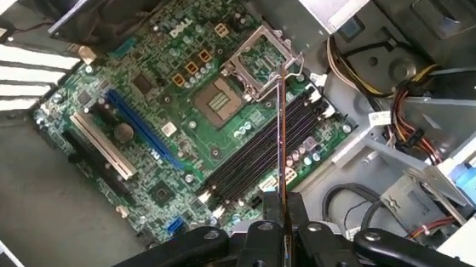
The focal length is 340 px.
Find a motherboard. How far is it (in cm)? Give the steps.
Position in the image: (167, 121)
Endpoints: (104, 193), (288, 45)
Apparent size = √((288 − 104)² + (193 − 45)²) = 236 px
True size ≈ 24.6 cm
Depth = focal length × true size ÷ apparent size = 340 × 24.6 ÷ 236 = 35.4 cm
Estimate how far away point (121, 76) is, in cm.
35.1
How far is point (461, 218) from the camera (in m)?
0.255
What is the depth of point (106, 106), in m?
0.344
